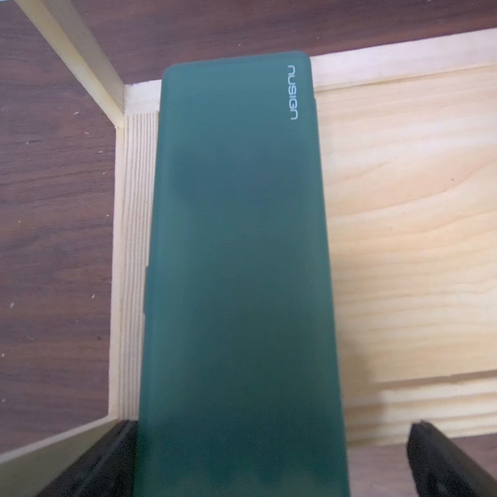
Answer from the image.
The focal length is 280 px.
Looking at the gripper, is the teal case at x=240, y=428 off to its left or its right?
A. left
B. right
A

